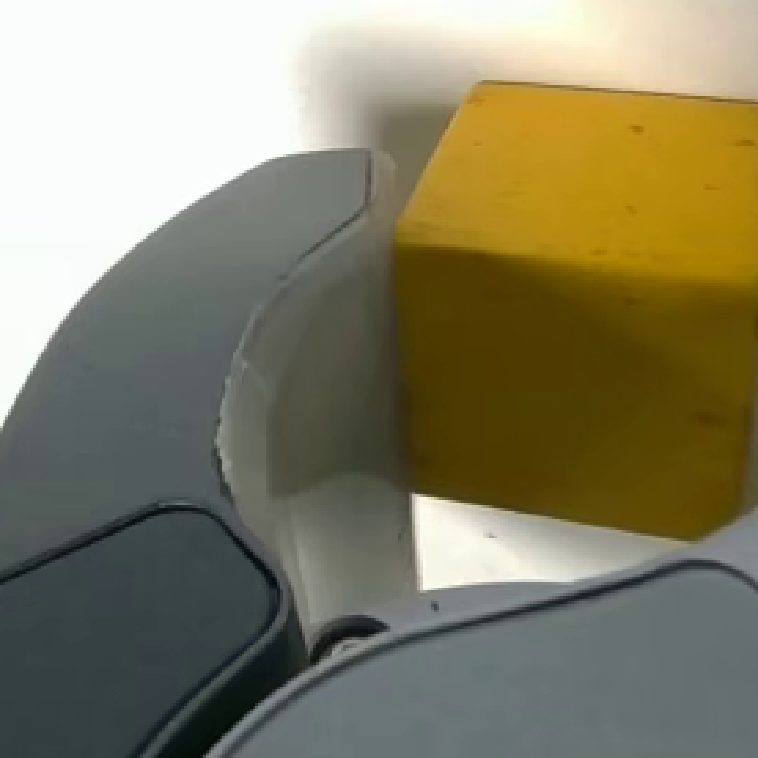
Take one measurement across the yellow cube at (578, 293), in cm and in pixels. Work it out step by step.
Physical size ≈ 5.5 cm
Opposite edges: (554, 516), (601, 90)
Size in pixels = √((601 - 554)² + (516 - 90)²) = 429 px
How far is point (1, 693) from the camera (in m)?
0.065
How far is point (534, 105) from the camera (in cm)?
14.0
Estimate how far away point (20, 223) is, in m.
0.193
